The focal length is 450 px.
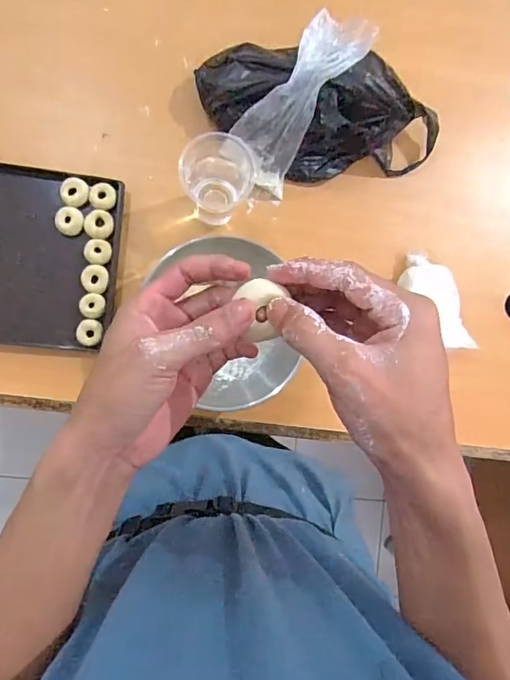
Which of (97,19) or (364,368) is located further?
(97,19)

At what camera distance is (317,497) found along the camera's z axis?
0.493 m

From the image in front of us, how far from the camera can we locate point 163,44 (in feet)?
2.184

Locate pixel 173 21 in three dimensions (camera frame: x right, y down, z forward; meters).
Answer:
(-0.120, -0.466, 0.665)

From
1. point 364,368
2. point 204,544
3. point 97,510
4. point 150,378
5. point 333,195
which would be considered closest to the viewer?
point 364,368

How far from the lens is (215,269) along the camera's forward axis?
28.8 centimetres

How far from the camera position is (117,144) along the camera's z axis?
2.178 ft

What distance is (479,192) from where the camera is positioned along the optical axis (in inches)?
29.07

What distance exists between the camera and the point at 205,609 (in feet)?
0.916

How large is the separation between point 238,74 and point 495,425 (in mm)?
649

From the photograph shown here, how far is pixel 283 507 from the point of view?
1.452 feet

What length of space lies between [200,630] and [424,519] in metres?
0.144

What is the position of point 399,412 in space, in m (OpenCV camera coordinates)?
(0.073, 0.036, 0.228)

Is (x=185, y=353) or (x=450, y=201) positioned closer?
(x=185, y=353)

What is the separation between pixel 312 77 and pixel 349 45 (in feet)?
0.175

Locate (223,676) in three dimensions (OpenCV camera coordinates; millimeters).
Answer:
(-16, 172, 233)

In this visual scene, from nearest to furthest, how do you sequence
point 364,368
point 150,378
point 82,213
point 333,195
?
point 364,368, point 150,378, point 82,213, point 333,195

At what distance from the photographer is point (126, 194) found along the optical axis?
65.9cm

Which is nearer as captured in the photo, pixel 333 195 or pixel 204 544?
pixel 204 544

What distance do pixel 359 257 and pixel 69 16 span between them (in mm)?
555

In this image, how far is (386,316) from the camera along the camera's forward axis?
24.2 centimetres

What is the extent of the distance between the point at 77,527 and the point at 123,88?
62.3cm

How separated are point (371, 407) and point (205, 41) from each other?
0.658m
